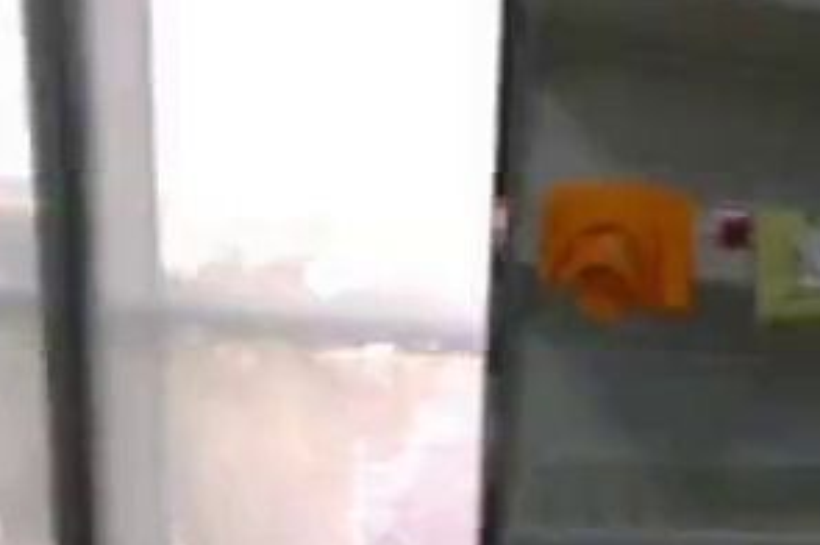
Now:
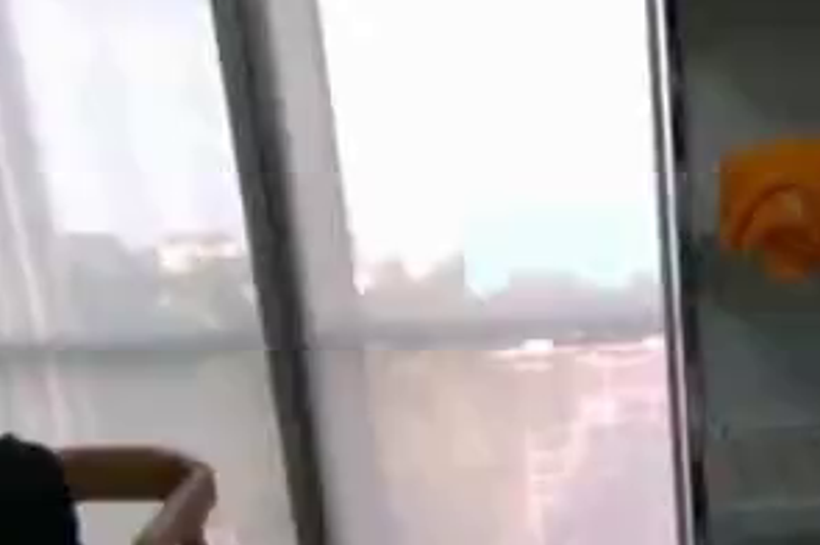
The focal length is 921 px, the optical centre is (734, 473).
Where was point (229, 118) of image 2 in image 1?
[31, 66]
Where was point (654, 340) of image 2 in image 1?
[477, 359]
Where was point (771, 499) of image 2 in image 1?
[566, 527]
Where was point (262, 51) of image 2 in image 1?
[80, 3]
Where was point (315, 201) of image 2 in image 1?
[124, 169]
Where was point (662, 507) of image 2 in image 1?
[468, 528]
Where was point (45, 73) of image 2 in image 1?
out of view
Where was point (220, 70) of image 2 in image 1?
[27, 14]
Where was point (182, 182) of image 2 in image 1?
out of view
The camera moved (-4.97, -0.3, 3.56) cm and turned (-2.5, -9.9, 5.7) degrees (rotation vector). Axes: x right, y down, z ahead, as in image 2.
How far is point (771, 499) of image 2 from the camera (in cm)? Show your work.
In image 1: (566, 527)
Lens distortion: small
With the camera's turn undone = (566, 527) rotated by (2.5, 9.9, -5.7) degrees = (731, 494)
Disparity in x = 731 - 771 = -40 px
Pixels from centre = 731 - 734 = -3 px
Depth = (focal length * move right - pixels from centre * move ahead) / disparity = (921 * (-4.97) - (-3) * 3.56) / (-40) = (-4577.37 - (-10.68)) / (-40) = -4566.69 / (-40) = 114.2 cm
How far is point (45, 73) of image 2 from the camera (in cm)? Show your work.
In image 1: out of view, so can't triangulate
Estimated depth ≈ 153.1 cm
